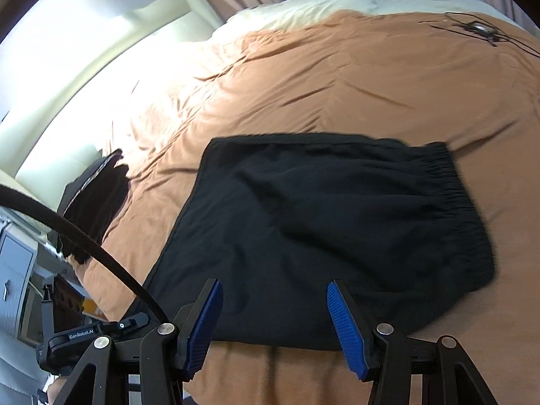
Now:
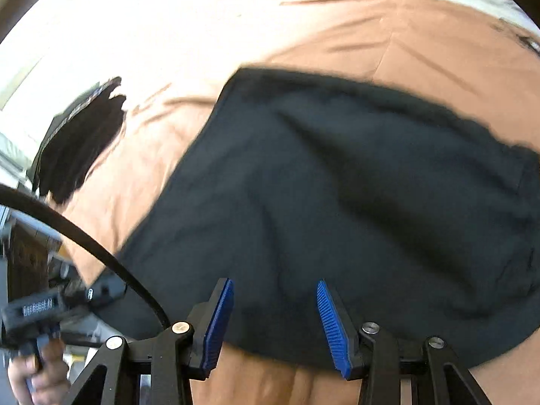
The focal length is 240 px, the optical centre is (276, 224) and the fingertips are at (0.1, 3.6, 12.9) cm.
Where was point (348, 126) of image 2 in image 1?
[287, 173]
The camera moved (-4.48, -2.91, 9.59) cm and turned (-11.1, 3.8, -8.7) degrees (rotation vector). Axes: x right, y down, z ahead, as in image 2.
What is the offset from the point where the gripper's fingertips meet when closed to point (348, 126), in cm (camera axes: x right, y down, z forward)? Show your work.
Match in image 1: (287, 173)
Lens distortion: too large to triangulate
Depth by eye ≈ 19.9 cm
Right of the camera ≈ 6.6 cm
Down from the camera ≈ -9.0 cm
From the fingertips = (right, down, depth) - fingertips = (6.6, -9.0, 19.9) - (0.1, 3.6, 12.9) = (6.5, -12.6, 7.0) cm
Between the fingers? no
